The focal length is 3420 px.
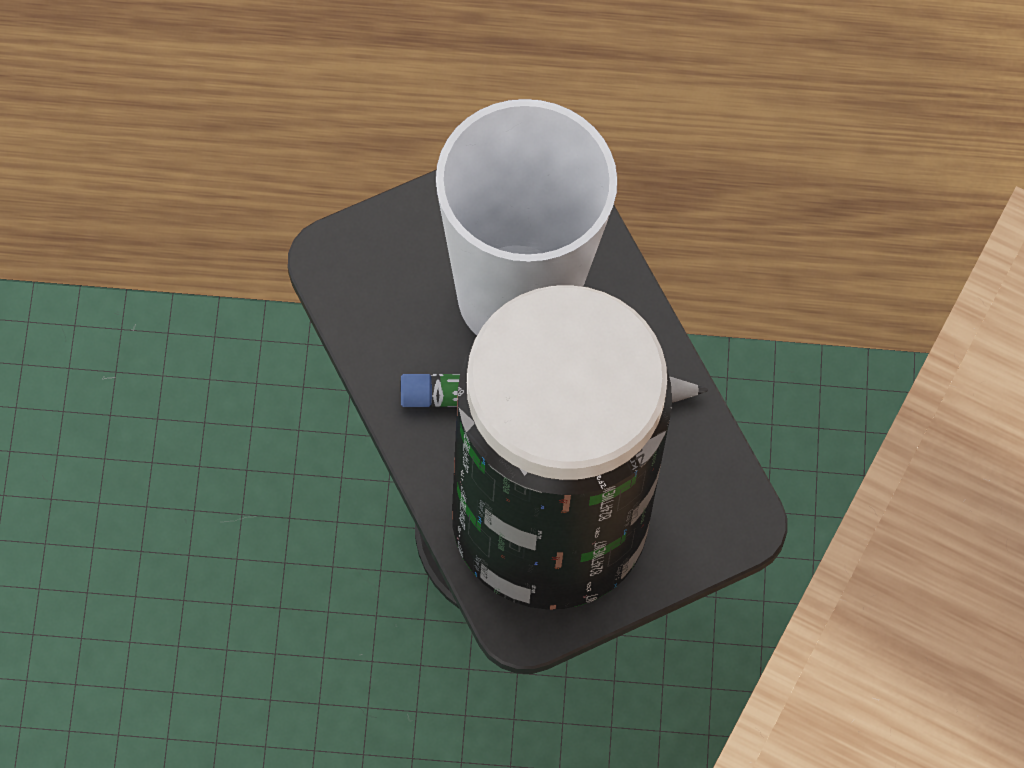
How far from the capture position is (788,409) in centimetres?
162.1

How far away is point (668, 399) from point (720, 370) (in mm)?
336

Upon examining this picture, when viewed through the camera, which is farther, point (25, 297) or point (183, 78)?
point (183, 78)

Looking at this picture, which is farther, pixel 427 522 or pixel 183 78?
pixel 183 78

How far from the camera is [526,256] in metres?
1.343

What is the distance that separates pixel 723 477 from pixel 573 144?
0.157 metres

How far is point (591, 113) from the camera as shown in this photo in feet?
7.924

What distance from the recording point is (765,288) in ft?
7.761

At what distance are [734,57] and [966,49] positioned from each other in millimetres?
167

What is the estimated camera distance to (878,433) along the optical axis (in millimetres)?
1617

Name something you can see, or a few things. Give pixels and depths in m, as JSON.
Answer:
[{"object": "jar", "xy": [558, 446], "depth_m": 1.265}]

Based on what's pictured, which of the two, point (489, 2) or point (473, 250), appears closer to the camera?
point (473, 250)

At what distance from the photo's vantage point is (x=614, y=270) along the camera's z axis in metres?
1.464

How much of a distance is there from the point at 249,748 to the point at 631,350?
0.358 metres

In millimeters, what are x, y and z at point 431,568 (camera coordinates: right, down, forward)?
(-37, 85, 1574)

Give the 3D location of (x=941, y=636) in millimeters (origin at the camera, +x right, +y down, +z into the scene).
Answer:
(137, 80, 1091)

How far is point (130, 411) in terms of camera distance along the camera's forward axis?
1609mm

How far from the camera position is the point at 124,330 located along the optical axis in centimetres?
162.5
